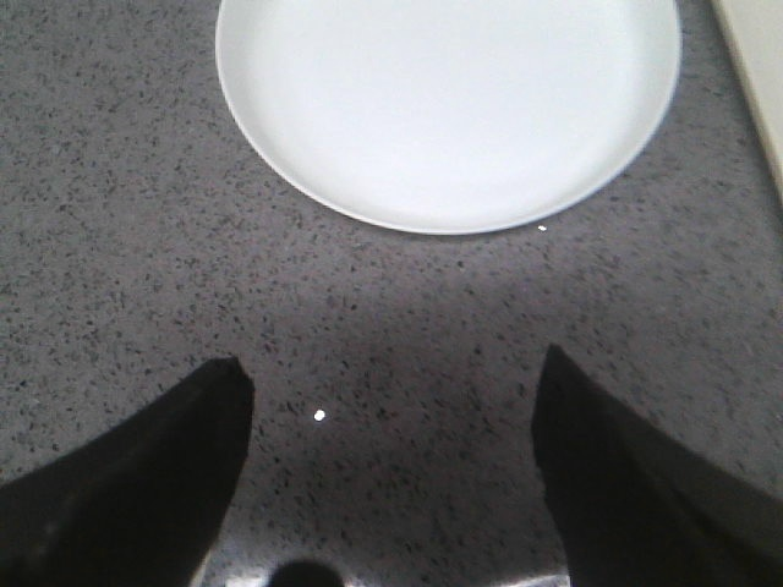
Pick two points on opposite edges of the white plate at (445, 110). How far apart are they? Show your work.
Physical span ≈ 16.2 cm
Edge pixels: (234, 117), (662, 117)
Span in pixels = 662 - 234 = 428 px
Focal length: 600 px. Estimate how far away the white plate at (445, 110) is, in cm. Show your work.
Depth = focal length × physical span / span in pixels = 600 × 16.2 / 428 = 22.7 cm
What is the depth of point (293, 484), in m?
0.203
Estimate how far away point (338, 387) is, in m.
0.214
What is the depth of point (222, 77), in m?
0.243
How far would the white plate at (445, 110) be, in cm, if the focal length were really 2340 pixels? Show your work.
Depth = focal length × physical span / span in pixels = 2340 × 16.2 / 428 = 88.6 cm
